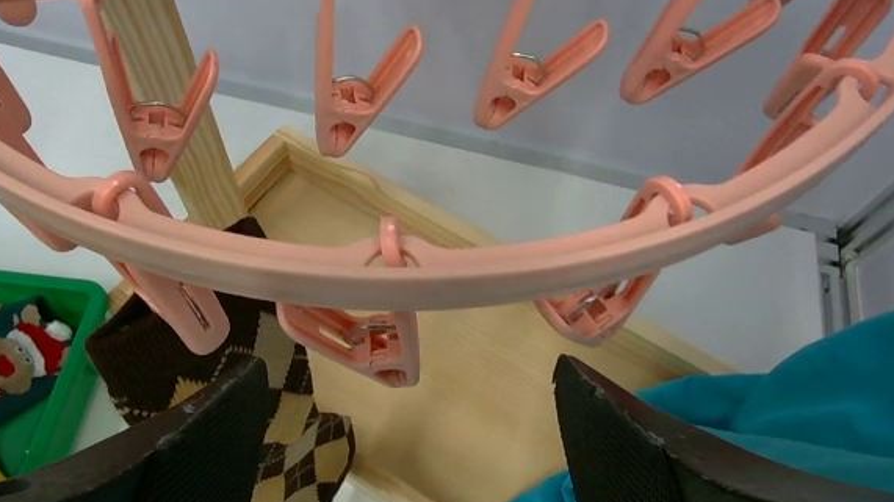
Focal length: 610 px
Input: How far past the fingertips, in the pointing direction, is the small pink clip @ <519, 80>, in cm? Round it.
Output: Roughly 11 cm.
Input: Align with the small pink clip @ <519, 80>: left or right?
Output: Right.
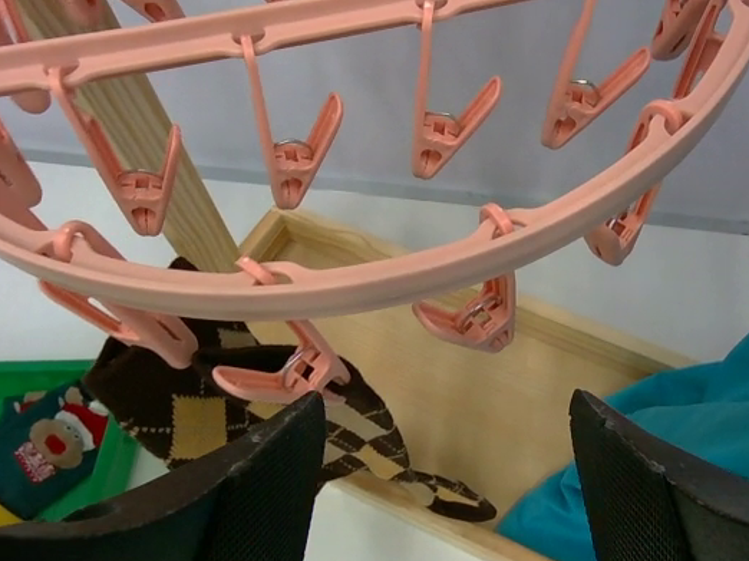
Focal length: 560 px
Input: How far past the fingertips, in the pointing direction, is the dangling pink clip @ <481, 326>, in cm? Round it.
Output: Roughly 4 cm.
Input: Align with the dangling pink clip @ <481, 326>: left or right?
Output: Right.
